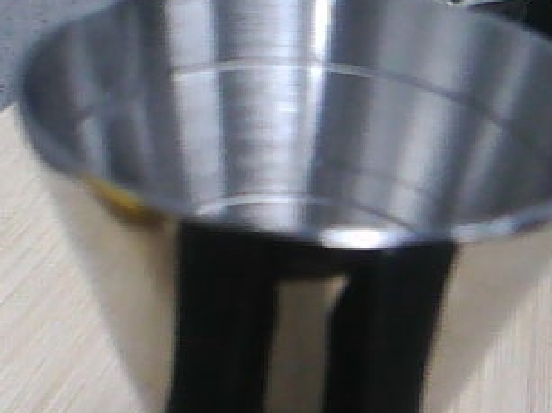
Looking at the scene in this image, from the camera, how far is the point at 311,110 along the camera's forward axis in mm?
105

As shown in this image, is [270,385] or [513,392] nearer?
[270,385]

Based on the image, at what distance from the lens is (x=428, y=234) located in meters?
0.054

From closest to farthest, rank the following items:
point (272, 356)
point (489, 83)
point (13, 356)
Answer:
1. point (272, 356)
2. point (489, 83)
3. point (13, 356)

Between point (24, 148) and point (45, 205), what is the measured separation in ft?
0.110

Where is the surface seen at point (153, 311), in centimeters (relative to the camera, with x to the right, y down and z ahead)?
(-0.9, 0.8, 6.3)

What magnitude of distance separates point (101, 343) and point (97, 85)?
0.425 ft

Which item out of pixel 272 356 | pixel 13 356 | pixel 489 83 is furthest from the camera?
pixel 13 356

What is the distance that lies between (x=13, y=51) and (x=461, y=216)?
1.024 ft

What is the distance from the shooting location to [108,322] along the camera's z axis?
0.075 m

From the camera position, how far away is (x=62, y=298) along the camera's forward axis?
0.219m

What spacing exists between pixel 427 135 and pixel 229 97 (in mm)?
23

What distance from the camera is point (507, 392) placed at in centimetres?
20.7

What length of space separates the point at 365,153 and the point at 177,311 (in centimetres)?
5.0

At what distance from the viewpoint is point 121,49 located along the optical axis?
9.0 cm

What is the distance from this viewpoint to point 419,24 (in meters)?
0.098

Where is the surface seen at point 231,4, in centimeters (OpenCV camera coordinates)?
(-0.5, -2.2, 9.8)

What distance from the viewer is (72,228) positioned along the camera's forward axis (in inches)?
2.64

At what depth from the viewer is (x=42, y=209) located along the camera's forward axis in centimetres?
25.0

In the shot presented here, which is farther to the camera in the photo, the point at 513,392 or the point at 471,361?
the point at 513,392

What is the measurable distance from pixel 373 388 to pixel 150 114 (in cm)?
4.4

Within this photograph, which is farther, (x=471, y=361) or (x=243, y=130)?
(x=243, y=130)

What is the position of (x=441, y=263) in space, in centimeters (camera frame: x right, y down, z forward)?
(1.0, 0.4, 5.6)
